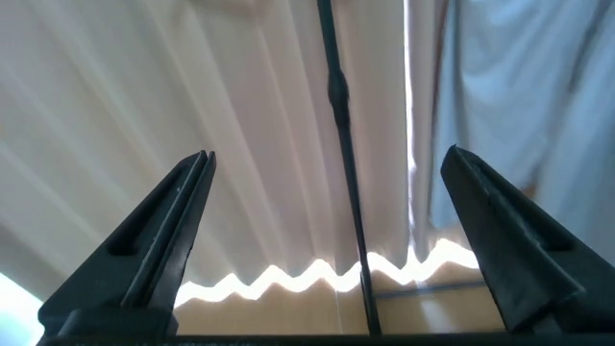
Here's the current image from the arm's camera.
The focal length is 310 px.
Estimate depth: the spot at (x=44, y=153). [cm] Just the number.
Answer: 79.4
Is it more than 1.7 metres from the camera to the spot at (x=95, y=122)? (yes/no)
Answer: no
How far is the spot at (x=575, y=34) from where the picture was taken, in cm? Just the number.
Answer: 43.7
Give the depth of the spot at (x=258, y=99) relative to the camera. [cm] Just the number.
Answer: 68.6
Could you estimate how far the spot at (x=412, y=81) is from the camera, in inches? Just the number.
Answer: 25.2
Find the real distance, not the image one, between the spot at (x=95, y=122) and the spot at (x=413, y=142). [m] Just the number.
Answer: 0.748
